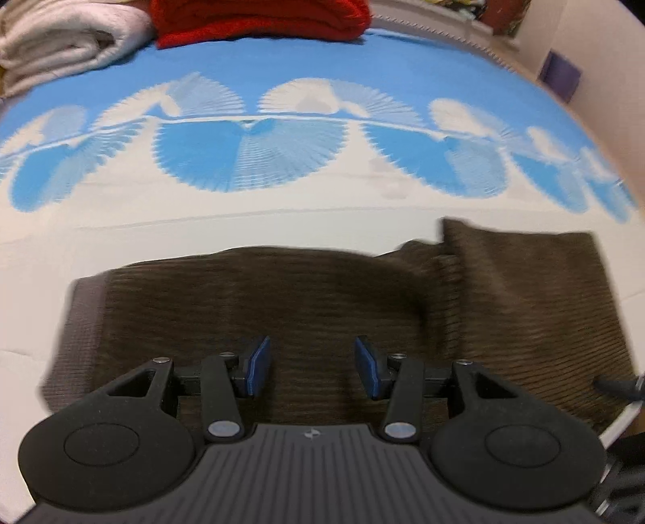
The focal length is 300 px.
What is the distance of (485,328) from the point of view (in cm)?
20.5

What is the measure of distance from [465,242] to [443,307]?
0.064 metres

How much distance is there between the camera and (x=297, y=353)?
210mm

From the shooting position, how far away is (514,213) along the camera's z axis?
37.0cm

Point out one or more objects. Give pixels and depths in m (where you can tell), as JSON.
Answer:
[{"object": "red folded cloth", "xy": [262, 17], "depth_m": 0.545}, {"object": "cream towel", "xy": [60, 38]}, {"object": "brown pants", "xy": [306, 298], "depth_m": 0.225}]

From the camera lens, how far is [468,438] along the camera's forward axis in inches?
2.10

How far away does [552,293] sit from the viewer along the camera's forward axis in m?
0.232

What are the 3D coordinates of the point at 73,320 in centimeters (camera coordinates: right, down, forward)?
(-18.3, 3.7, 16.8)

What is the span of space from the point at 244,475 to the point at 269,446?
10mm

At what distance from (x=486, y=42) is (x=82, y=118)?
158.9 centimetres

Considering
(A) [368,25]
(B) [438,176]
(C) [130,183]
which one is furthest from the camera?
(A) [368,25]

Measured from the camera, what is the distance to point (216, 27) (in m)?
0.538

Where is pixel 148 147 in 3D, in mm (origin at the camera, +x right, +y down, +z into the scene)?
(-226, -166, 333)

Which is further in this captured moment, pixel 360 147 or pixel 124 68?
pixel 124 68

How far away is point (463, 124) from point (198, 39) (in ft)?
2.157

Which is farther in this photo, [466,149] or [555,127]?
[555,127]

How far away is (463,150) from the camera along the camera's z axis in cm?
43.1

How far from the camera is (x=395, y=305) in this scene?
22.6 centimetres
